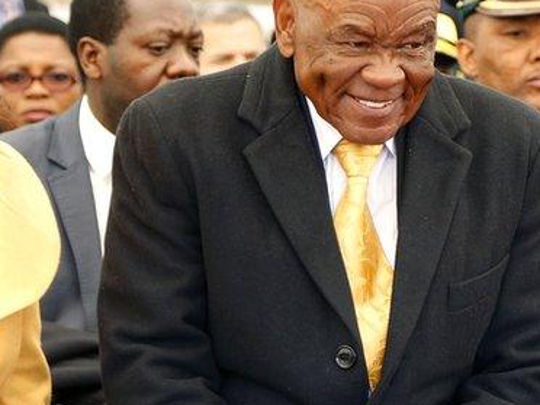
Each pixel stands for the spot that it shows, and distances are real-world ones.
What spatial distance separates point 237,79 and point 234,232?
370 mm

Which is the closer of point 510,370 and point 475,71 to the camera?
point 510,370

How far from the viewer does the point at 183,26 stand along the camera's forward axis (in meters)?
6.41

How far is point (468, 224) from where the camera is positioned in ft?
13.4

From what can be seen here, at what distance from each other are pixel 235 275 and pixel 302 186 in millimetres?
220

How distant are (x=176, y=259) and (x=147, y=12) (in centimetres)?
246

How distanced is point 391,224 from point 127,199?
537 millimetres

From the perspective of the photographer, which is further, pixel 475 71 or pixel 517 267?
pixel 475 71

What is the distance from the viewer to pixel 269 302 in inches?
158

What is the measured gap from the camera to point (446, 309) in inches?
159

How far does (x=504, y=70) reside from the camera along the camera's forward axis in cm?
620

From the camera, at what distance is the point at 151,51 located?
635cm

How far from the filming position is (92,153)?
18.3 feet

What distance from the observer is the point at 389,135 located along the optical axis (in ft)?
13.3

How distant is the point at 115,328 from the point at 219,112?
487 millimetres

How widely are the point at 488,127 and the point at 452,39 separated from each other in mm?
2350

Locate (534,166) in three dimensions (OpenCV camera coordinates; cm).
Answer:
(55, -8, 423)

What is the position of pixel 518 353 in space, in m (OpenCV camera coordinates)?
(0.51, 0.31, 4.12)

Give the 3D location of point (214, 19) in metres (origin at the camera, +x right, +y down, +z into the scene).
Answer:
(-0.19, -0.62, 6.88)

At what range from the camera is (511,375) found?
162 inches
